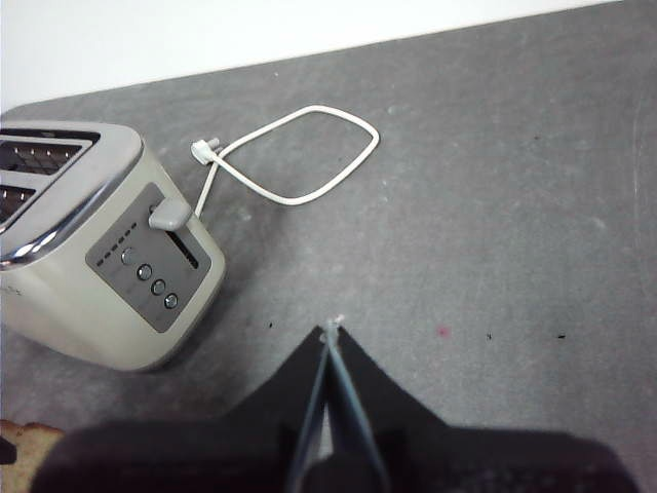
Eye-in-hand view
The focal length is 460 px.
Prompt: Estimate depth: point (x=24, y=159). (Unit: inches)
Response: 17.2 in

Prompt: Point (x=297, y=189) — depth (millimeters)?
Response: 561 mm

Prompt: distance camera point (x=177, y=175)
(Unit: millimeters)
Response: 649 mm

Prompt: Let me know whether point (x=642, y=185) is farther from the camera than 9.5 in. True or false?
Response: True

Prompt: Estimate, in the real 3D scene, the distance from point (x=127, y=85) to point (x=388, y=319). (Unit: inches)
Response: 29.8 in

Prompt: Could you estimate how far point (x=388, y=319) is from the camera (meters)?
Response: 0.410 m

